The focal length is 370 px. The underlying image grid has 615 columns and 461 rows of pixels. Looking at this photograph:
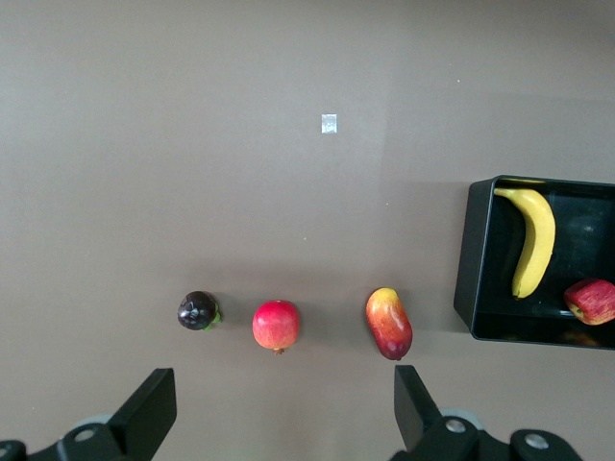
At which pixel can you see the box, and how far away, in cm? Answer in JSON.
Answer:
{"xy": [466, 260], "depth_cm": 59.1}

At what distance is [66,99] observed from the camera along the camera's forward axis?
59.9 cm

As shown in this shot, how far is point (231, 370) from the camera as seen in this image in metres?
0.663

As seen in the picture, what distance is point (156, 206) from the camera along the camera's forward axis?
62.2 centimetres

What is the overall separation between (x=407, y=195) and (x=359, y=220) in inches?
3.50

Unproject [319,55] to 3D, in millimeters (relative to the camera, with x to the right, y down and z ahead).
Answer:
(14, -283, 585)

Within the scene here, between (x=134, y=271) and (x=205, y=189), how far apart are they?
7.49 inches

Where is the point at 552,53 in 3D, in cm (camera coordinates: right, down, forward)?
(37.9, -28.5, 58.0)

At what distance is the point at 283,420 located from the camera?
2.216ft

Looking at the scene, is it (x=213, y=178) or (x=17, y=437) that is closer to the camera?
(x=213, y=178)

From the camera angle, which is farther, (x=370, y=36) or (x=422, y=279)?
(x=422, y=279)

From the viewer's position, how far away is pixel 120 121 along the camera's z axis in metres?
0.603

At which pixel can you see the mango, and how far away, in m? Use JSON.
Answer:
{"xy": [388, 322], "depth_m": 0.596}

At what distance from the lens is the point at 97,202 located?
0.622 m

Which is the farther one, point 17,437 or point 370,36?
point 17,437

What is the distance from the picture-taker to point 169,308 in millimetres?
648

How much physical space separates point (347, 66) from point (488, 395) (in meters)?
0.617

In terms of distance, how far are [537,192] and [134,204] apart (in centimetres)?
66.9

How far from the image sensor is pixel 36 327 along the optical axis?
2.153 ft
